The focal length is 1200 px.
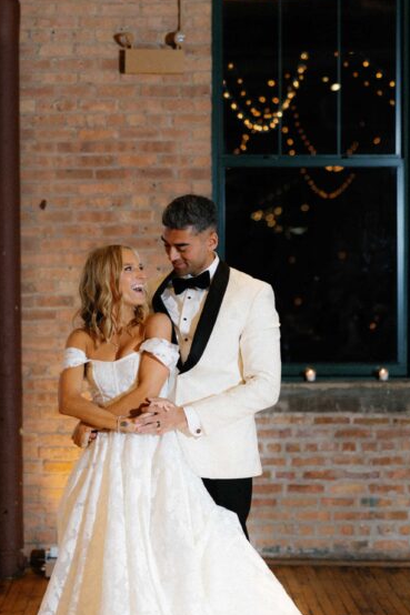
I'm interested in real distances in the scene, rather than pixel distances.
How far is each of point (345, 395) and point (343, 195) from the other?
3.52ft

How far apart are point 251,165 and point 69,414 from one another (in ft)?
9.70

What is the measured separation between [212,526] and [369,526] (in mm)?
2668

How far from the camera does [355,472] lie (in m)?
6.23

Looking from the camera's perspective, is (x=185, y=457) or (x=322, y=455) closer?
(x=185, y=457)

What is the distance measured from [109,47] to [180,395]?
2694 mm

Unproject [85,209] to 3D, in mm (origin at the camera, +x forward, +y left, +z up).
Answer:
(6183, 615, 503)

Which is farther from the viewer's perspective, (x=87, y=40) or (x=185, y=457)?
(x=87, y=40)

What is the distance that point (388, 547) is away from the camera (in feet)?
20.4

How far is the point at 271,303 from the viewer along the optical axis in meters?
4.08

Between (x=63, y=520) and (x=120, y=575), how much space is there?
1.04ft

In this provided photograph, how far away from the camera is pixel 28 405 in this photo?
6173 mm

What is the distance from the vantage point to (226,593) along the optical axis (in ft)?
12.0

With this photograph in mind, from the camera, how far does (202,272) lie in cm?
406

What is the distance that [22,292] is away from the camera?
6.19m

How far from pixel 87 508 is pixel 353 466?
2.76 m

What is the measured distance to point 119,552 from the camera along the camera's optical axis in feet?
11.9

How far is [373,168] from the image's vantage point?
21.2 ft

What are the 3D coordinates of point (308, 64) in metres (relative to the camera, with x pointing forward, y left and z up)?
(6.42, -0.55, 1.28)

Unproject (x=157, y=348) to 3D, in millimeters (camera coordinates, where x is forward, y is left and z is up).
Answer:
(3642, 145, -123)
